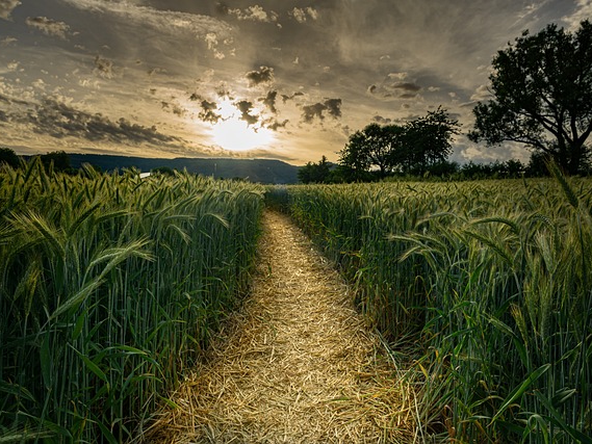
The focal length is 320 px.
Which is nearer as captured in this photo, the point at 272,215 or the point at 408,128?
the point at 272,215

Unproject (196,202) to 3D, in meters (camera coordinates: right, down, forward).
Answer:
(-1.00, -0.20, 3.21)

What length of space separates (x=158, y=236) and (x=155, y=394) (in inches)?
47.2

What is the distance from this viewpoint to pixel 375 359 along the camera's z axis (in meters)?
3.24

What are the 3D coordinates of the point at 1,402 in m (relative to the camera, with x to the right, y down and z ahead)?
(-1.35, 0.83, 1.51)

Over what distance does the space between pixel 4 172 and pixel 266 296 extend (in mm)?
3637

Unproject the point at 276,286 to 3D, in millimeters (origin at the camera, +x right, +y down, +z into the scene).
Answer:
(-356, 1180, 5817)

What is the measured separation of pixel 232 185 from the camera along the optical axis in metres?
7.54

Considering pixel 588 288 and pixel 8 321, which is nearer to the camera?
pixel 588 288

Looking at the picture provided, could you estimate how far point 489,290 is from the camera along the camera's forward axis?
5.82 ft

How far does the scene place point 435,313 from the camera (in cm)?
281

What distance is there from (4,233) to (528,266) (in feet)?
7.88

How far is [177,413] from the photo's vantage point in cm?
249

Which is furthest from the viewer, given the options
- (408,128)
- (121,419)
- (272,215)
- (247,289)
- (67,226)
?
(408,128)

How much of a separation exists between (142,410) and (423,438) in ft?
6.53

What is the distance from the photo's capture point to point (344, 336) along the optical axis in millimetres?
3895

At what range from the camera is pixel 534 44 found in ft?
77.3

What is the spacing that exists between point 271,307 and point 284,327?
66 centimetres

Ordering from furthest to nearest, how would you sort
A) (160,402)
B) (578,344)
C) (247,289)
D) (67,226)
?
(247,289) > (160,402) > (67,226) > (578,344)

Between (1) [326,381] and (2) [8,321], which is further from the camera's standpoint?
(1) [326,381]

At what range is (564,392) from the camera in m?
1.26

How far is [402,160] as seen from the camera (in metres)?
49.4

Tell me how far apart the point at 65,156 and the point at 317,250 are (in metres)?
18.2
